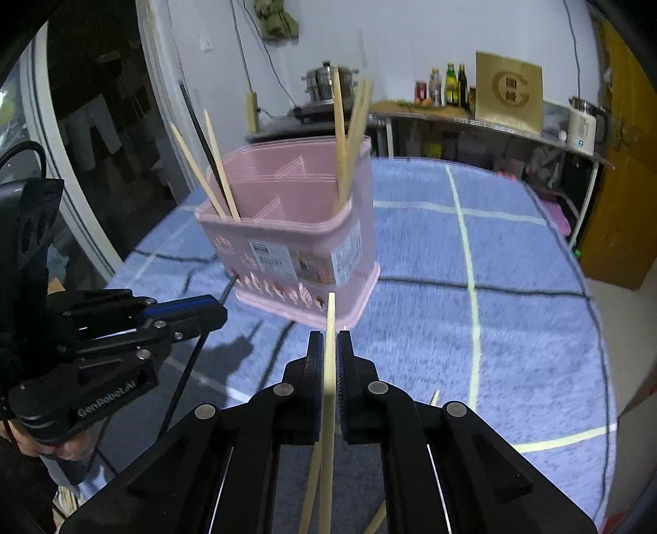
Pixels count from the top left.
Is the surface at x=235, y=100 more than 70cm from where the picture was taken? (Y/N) Y
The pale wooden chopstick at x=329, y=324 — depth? 13.4cm
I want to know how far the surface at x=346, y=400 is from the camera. 7.6cm
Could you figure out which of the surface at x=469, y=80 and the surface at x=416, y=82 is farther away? the surface at x=416, y=82
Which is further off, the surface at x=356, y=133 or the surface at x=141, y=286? the surface at x=141, y=286
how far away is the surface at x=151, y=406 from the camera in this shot 18.6cm
